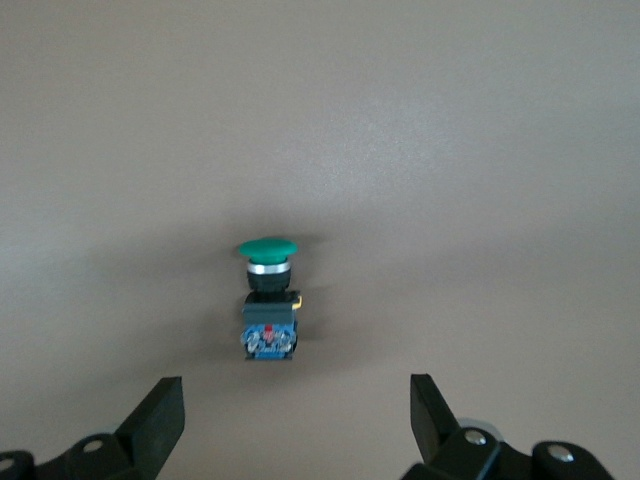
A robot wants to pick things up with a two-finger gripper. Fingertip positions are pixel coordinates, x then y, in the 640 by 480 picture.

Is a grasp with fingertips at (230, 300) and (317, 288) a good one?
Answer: Yes

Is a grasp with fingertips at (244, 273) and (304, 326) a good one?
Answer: No

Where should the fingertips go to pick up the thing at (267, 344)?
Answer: [[232, 295], [316, 294]]

